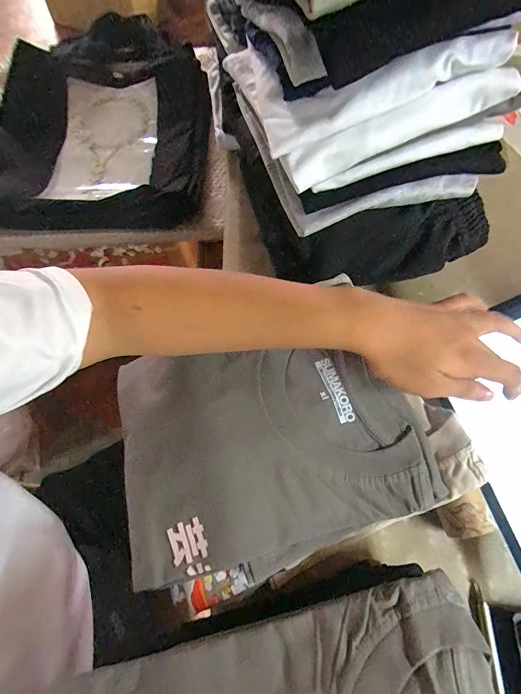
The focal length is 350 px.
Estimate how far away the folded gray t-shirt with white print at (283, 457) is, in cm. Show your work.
Edge pixels: (124, 469), (440, 471)
Real size ~ 28.7 cm
Size in pixels = sqrt((440 - 124)**2 + (471 - 469)**2) = 316 px
Distance = focal length * real size / size in pixels = 350 * 28.7 / 316 = 31.8 cm
